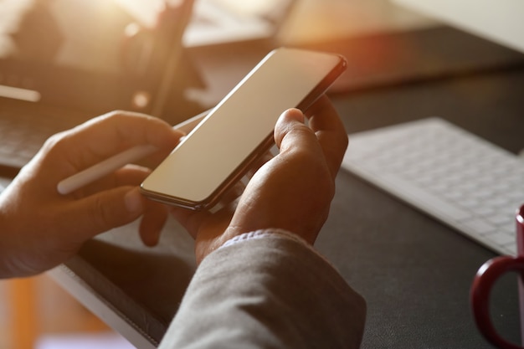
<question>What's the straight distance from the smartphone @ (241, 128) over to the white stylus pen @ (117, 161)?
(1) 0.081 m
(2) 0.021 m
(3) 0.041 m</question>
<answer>1</answer>
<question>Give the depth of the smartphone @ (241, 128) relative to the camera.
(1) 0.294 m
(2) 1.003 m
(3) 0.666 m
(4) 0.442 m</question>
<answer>3</answer>
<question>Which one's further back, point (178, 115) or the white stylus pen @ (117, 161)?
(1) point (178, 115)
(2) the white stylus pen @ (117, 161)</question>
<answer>1</answer>
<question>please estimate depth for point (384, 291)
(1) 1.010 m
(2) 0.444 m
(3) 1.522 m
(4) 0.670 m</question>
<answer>4</answer>
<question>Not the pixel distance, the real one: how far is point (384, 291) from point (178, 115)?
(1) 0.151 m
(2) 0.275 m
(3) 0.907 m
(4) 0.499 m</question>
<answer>2</answer>
